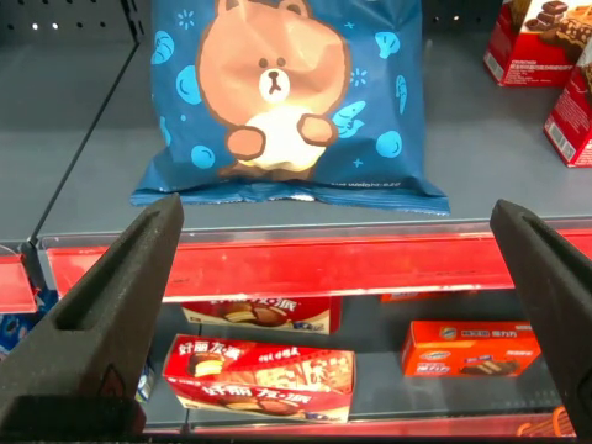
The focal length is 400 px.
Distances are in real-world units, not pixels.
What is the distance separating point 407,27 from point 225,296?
20.9cm

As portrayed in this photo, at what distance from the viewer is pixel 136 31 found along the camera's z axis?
17.91 inches

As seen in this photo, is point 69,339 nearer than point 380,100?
Yes

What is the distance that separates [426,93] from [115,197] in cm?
27.8

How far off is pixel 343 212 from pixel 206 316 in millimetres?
463

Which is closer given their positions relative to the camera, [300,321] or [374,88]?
[374,88]

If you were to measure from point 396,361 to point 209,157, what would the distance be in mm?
501

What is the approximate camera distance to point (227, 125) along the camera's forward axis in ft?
0.783

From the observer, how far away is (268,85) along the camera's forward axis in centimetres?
22.9

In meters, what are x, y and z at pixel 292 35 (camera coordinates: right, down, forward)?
(-0.002, -0.103, 0.221)

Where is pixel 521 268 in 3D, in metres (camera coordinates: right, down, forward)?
(0.058, 0.012, 0.101)

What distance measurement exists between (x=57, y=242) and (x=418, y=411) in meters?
0.529

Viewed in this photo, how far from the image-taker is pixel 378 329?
656mm

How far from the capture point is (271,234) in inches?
10.46

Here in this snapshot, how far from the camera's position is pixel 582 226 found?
0.835 ft

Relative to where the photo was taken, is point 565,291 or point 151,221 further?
point 151,221

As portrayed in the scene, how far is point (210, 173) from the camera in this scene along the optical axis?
25.6 cm

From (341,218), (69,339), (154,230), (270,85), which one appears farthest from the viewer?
(341,218)

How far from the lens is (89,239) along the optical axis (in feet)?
0.874

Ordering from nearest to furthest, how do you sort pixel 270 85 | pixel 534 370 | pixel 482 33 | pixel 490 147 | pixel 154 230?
pixel 154 230
pixel 270 85
pixel 490 147
pixel 482 33
pixel 534 370

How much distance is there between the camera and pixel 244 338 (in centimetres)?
65.4

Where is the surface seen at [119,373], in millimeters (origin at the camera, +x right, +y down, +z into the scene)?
(-34, 29, 79)

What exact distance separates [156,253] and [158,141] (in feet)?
0.832
